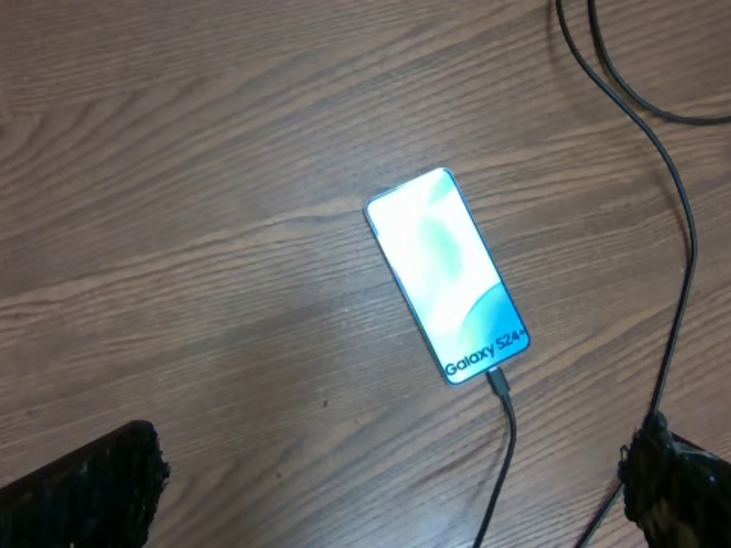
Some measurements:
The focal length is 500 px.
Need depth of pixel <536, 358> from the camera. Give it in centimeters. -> Roughly 39.0 cm.
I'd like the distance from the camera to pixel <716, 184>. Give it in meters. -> I'd estimate 0.411 m.
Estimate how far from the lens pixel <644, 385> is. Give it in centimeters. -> Roughly 39.5 cm from the viewpoint.
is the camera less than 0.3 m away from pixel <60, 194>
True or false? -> false
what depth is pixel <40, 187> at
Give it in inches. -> Close to 14.7 in.
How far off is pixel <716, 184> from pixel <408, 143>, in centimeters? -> About 27.6 cm apart.
